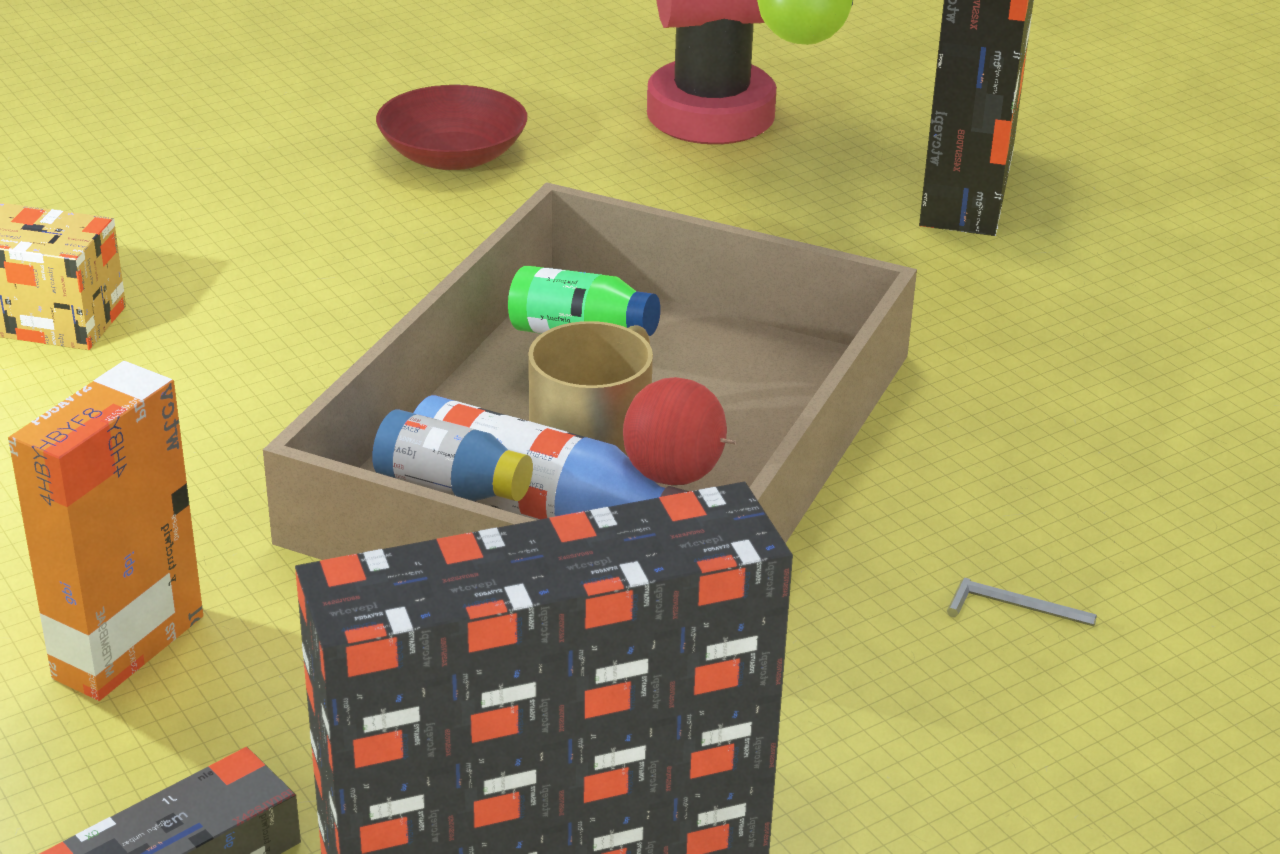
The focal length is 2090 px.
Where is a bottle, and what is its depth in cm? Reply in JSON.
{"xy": [577, 300], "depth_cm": 146.7}
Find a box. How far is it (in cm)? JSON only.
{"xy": [108, 527], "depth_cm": 118.4}
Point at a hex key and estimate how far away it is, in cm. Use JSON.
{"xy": [1016, 601], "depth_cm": 131.6}
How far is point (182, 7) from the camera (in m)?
2.062
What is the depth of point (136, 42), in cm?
199.1
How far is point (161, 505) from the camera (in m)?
1.221
